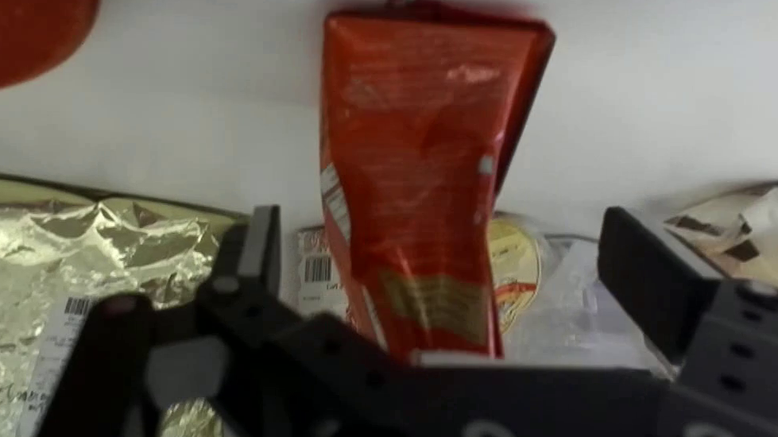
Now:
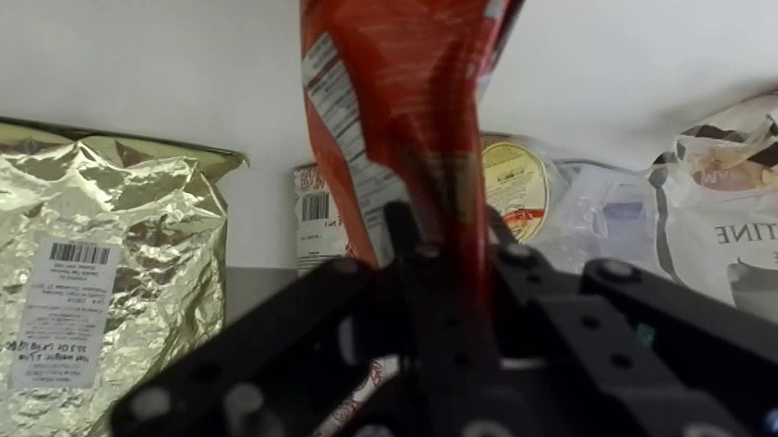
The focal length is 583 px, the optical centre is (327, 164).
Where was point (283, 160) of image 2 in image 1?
[289, 222]
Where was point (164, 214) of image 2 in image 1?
[174, 273]
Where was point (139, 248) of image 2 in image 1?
hidden
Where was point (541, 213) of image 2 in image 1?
[533, 287]
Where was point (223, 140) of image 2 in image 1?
[234, 203]
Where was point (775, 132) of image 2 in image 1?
[746, 230]
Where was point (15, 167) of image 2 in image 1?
[39, 225]
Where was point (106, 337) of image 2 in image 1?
hidden
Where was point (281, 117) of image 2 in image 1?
[291, 189]
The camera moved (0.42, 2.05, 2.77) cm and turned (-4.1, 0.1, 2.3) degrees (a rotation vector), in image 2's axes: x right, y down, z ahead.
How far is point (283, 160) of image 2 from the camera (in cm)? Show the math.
Match in image 1: (289, 222)
Lens distortion: small
With the camera's turn undone = (289, 222) rotated by (4.1, -0.1, -2.3) degrees = (290, 182)
Disparity in y = 182 − 160 = 22 px
Pixels from centre = 182 − 164 = 18 px
Depth = (focal length × move down − pixels from centre × move ahead) / disparity = (583 × 2.05 − 18 × 2.77) / 22 = (1195.15 − 49.86) / 22 = 1145.29 / 22 = 52.1 cm
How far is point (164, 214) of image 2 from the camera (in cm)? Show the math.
Match in image 1: (174, 273)
Lens distortion: small
With the camera's turn undone = (174, 273) rotated by (4.1, -0.1, -2.3) degrees = (178, 236)
Disparity in y = 236 − 214 = 22 px
Pixels from centre = 236 − 164 = 72 px
Depth = (focal length × move down − pixels from centre × move ahead) / disparity = (583 × 2.05 − 72 × 2.77) / 22 = (1195.15 − 199.44) / 22 = 995.71 / 22 = 45.3 cm
